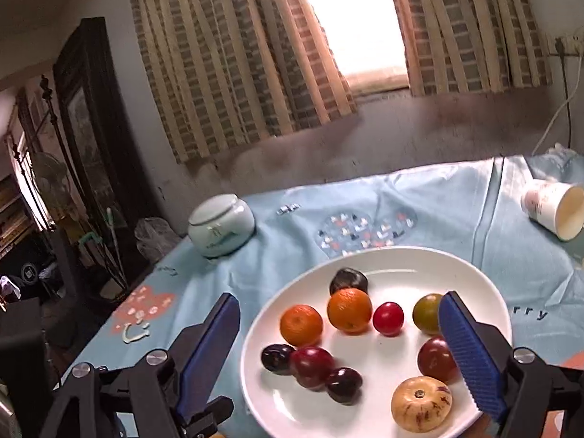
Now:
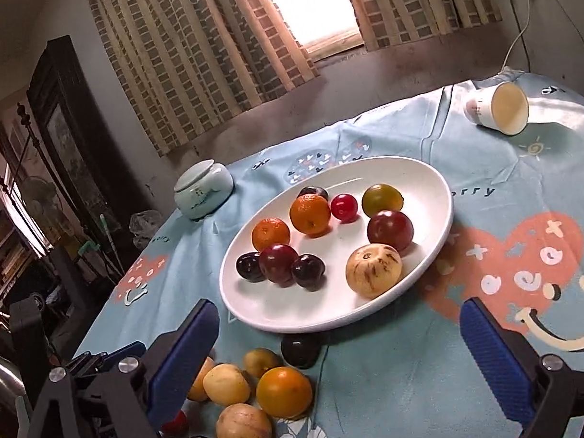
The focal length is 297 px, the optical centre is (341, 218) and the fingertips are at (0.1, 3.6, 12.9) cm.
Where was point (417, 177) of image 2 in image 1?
[471, 285]
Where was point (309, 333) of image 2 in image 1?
out of view
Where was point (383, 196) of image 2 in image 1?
[436, 311]
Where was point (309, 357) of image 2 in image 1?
out of view
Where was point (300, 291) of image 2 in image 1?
[332, 403]
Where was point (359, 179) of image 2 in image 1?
[405, 270]
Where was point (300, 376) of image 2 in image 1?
out of view
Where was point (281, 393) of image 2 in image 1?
out of view
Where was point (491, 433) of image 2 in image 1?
out of view
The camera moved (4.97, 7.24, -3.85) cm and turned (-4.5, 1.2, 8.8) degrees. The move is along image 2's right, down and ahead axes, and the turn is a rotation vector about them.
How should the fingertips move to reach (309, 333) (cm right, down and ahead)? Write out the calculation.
Match in image 1: out of view, so can't triangulate
Estimated depth: about 21.7 cm
Right of the camera: about -2.5 cm
Down from the camera: about 9.0 cm
Offset = (right, down, depth) - fingertips = (-2.5, 9.0, 21.7) - (0.1, 3.6, 12.9) = (-2.6, 5.4, 8.8) cm
Would closing now pinch that exact spot? no
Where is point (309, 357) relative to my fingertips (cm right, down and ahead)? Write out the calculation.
Match in image 1: out of view, so can't triangulate
Estimated depth: about 20.6 cm
Right of the camera: about -2.4 cm
Down from the camera: about 10.6 cm
Offset = (right, down, depth) - fingertips = (-2.4, 10.6, 20.6) - (0.1, 3.6, 12.9) = (-2.5, 7.0, 7.7) cm
Would closing now pinch that exact spot? no
